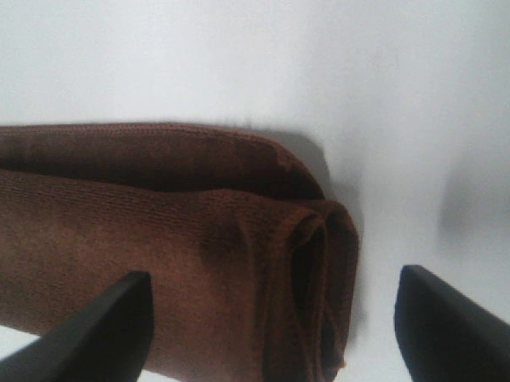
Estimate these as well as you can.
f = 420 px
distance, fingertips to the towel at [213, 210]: 3.9 cm
